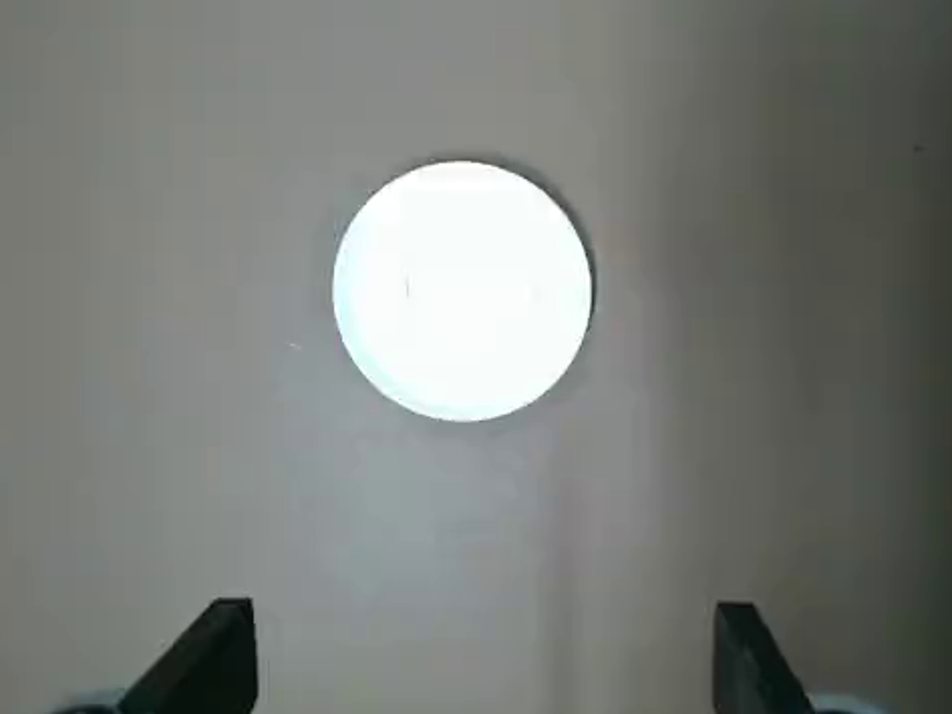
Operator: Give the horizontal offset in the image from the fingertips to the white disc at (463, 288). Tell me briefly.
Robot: Looks like 4.8 cm to the left.
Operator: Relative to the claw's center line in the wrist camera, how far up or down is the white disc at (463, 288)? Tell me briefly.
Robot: 5.0 cm up in the wrist view.
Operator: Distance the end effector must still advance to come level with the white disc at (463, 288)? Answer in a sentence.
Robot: I'd say 42.3 cm.
